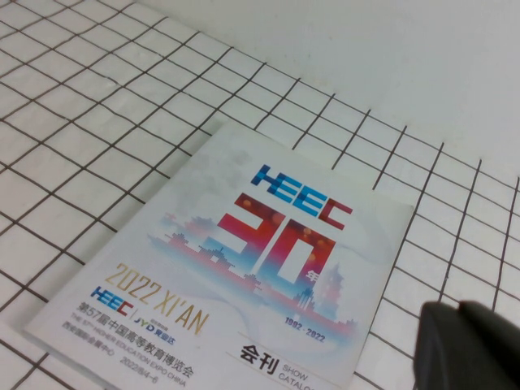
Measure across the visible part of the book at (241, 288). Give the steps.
True size ≈ 22.1 cm
Edge pixels: (120, 231), (362, 345)
Size in pixels = √((362 - 120)² + (345 - 231)²) = 268 px
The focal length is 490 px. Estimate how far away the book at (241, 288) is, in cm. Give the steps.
Depth = focal length · true size / size in pixels = 490 · 22.1 / 268 = 40.4 cm
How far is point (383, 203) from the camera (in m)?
0.519
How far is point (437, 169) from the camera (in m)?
0.592
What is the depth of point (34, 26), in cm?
59.1
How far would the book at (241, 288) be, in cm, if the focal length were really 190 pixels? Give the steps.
Depth = focal length · true size / size in pixels = 190 · 22.1 / 268 = 15.7 cm
